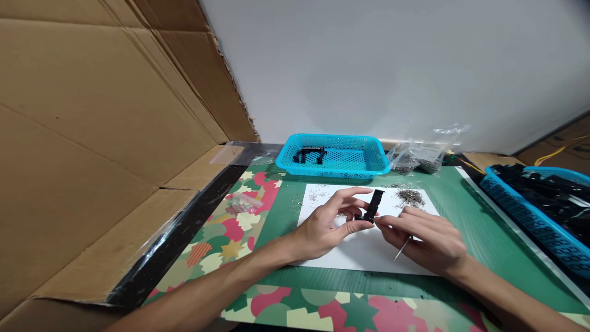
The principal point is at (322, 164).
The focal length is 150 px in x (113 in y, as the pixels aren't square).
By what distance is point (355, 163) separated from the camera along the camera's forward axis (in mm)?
454

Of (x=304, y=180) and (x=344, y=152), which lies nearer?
(x=304, y=180)

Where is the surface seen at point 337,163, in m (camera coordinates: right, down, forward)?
(0.047, -0.006, 0.451)

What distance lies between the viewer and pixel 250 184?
14.90 inches

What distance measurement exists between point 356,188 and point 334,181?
188 millimetres

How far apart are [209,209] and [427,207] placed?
0.481 metres

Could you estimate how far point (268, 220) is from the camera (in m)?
0.301

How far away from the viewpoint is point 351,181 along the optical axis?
39.5cm

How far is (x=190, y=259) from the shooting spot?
0.812 ft

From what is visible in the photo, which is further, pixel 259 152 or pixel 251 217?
pixel 259 152

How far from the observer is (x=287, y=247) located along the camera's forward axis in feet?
0.648

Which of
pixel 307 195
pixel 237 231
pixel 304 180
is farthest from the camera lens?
pixel 304 180

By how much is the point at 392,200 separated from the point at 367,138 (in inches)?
10.41

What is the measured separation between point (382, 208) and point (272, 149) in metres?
0.403

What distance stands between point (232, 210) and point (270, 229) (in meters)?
0.103

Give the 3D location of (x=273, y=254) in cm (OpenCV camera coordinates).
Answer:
(-6.5, 15.7, 19.5)

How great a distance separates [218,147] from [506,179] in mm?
779

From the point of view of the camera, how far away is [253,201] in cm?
33.3

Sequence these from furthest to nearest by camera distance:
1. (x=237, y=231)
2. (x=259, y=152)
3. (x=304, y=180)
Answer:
(x=259, y=152) → (x=304, y=180) → (x=237, y=231)

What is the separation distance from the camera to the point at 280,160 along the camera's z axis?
14.96 inches

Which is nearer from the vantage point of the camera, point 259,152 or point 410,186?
point 410,186

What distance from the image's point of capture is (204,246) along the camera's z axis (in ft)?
0.858

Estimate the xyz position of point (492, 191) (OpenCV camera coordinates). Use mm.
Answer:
(408, 84, 354)
